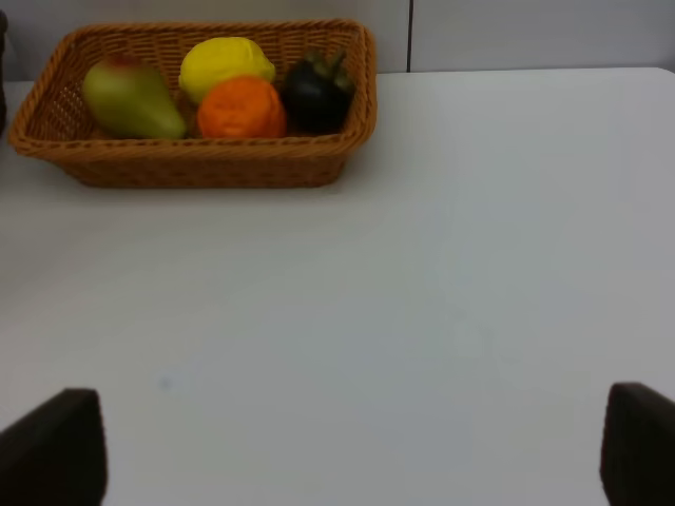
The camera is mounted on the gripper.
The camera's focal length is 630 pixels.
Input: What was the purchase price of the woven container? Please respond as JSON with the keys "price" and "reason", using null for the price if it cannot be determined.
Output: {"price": null, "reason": "The price cannot be determined from the photo."}
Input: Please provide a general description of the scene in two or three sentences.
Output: A brown wicker basket holding several pieces of produce, coloured green, yellow, orange and dark purple or black, stands towards the back left of a white table. The rest of the tabletop is largely empty. Dark shapes, probably the fingers of a gripper, appear in the two lower corners.
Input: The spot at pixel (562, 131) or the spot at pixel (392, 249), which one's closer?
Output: The spot at pixel (392, 249).
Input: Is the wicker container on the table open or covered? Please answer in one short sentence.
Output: The wicker container is open at the top.
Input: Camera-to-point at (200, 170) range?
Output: 52.2 cm.
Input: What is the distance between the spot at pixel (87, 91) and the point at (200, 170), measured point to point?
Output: 12.5 cm.
